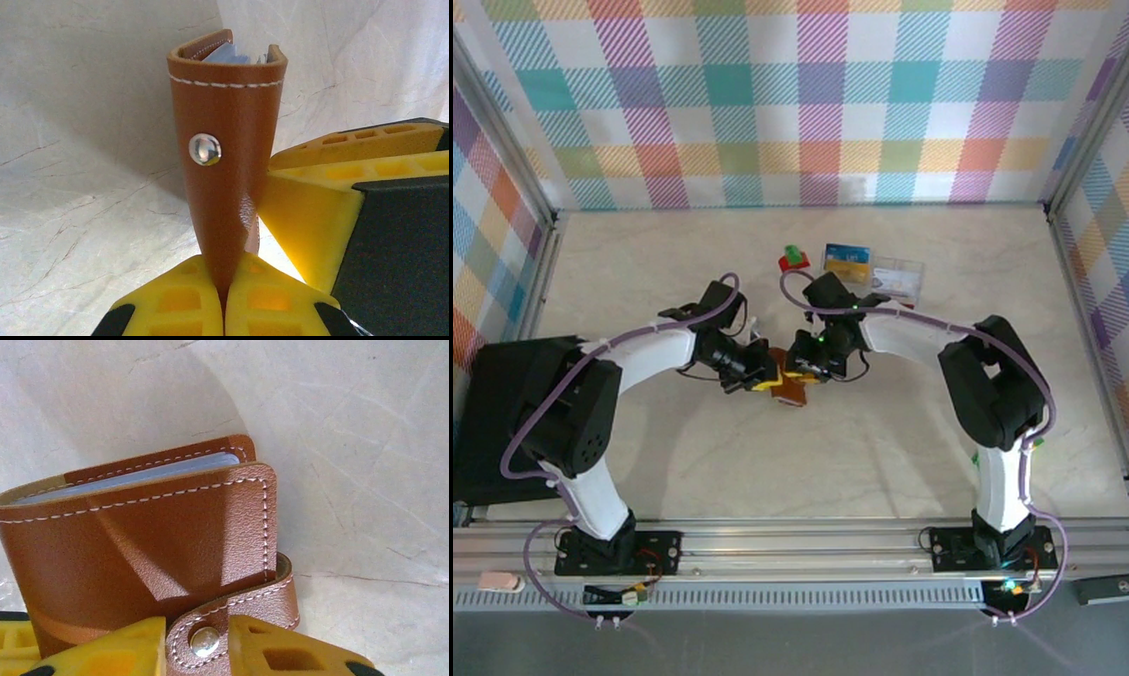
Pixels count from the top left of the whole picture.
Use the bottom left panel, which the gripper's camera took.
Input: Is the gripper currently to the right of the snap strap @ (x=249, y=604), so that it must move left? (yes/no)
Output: No
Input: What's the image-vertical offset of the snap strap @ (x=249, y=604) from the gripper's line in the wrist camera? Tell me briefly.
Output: 0.8 centimeters up relative to the gripper axis.
